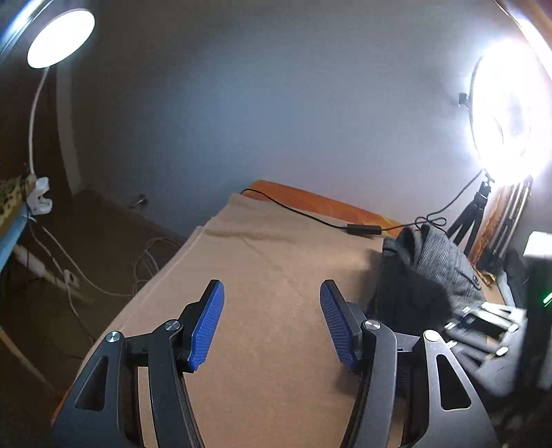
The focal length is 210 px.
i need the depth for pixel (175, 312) 202 mm.
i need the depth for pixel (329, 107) 336 mm.
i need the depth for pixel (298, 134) 385 mm.
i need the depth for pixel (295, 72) 312 mm.
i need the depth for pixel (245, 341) 193 mm.
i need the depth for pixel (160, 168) 542 mm.
